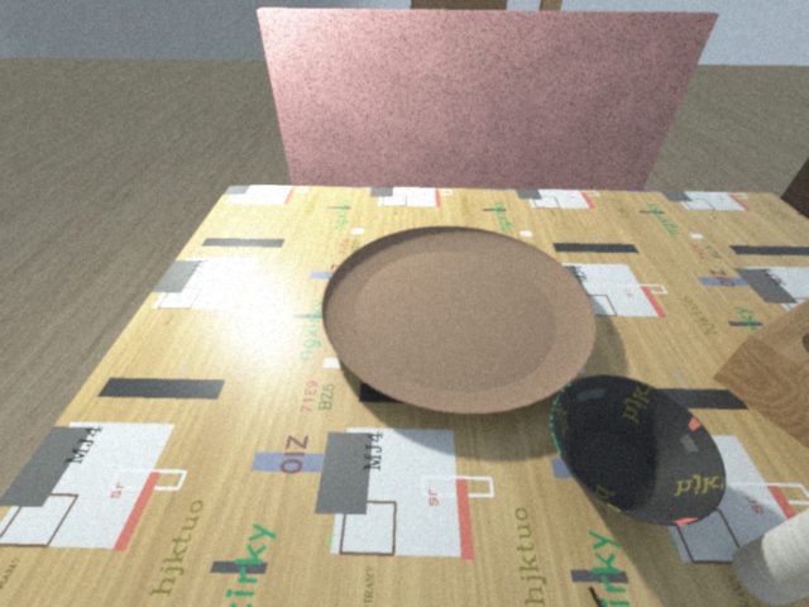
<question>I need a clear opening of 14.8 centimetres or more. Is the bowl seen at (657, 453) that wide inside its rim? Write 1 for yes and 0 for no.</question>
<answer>0</answer>
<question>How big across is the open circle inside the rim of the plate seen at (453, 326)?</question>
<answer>21.8 centimetres</answer>
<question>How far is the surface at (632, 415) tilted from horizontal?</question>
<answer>61 degrees</answer>
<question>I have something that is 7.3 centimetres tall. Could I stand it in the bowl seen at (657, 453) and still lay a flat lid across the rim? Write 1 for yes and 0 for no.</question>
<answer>0</answer>
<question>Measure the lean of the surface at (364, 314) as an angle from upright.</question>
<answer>90 degrees</answer>
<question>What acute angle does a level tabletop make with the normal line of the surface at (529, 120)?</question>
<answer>0 degrees</answer>
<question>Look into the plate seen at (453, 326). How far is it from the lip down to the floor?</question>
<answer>1.4 centimetres</answer>
